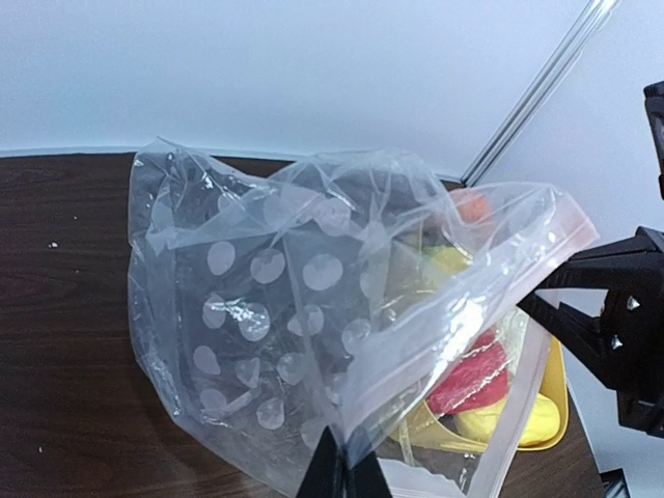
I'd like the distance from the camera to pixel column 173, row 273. I'd estimate 18.7 centimeters.
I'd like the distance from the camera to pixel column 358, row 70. I'd estimate 48.9 centimeters.
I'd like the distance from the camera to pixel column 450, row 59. I'd estimate 50.4 centimeters.
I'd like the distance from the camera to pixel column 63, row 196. I'd estimate 36.5 centimeters.
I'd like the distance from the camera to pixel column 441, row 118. I'd estimate 60.9 centimeters.
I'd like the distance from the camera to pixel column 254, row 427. I'd estimate 17.5 centimeters.
